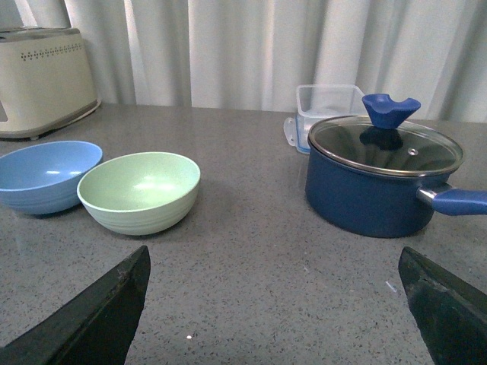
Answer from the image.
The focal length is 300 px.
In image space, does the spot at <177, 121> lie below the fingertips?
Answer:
nope
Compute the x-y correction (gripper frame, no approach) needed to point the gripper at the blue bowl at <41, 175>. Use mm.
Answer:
299mm left; 132mm down
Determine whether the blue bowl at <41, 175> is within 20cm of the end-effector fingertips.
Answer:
nope
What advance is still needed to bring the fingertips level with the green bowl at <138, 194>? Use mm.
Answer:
270mm
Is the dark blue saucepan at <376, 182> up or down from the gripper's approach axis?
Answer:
down
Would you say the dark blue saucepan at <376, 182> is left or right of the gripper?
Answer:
right
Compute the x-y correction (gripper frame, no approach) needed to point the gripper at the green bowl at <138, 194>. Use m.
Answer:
0.151m left; 0.143m down
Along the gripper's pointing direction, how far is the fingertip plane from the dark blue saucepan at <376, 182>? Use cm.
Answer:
19.5cm
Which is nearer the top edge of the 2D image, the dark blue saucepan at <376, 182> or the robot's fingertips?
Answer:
the dark blue saucepan at <376, 182>
